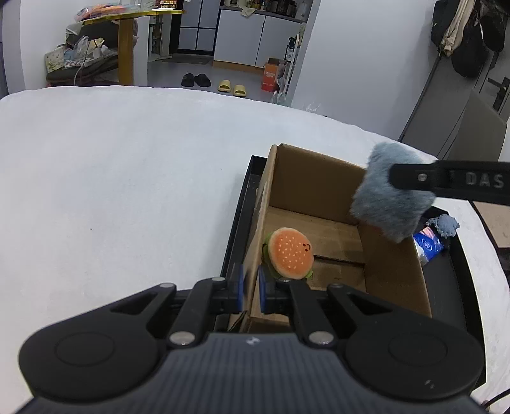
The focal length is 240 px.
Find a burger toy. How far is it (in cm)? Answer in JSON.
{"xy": [290, 253], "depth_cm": 23.9}
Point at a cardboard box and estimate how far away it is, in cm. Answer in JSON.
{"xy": [334, 223], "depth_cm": 32.0}
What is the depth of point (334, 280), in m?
0.257
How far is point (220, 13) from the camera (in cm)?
189.5
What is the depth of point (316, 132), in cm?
55.3
